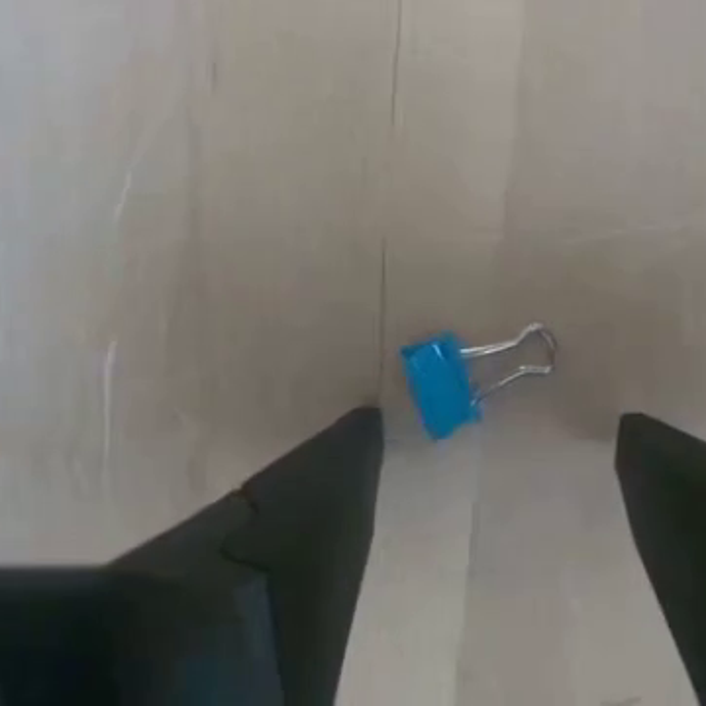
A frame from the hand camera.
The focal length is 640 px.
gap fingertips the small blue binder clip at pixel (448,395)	16 mm
